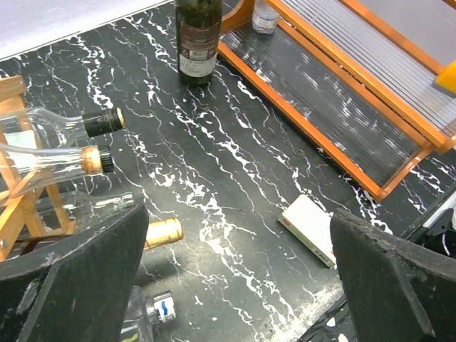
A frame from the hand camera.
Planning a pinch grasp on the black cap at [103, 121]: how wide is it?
1.1 in.
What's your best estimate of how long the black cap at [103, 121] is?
1.8 in.
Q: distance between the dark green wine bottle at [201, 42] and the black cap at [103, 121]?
9.4 in.
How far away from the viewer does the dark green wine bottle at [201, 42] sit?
20.5 in.
